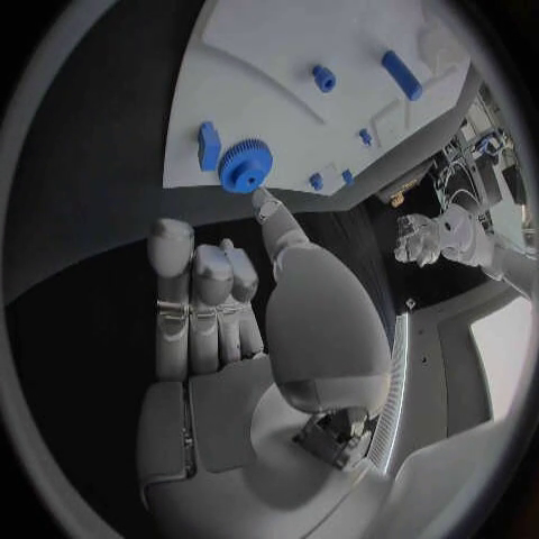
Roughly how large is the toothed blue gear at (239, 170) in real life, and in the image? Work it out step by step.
Real span ≈ 5.7 cm
Edge pixels: (223, 187), (266, 144)
Apparent span = √((266 − 223)² + (187 − 144)²) = 61 px
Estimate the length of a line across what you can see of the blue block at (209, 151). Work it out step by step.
Real span ≈ 3.1 cm
Edge pixels: (209, 122), (209, 170)
Apparent span = 170 − 122 = 48 px
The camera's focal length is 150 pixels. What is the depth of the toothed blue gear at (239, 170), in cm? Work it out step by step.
Depth = focal length × real span / apparent span = 150 × 5.7 / 61 = 14.0 cm
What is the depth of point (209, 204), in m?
0.20
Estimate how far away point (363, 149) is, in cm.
20.6
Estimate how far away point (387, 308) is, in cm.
182.6
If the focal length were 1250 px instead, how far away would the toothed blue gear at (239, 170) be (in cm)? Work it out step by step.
Depth = focal length × real span / apparent span = 1250 × 5.7 / 61 = 116.8 cm
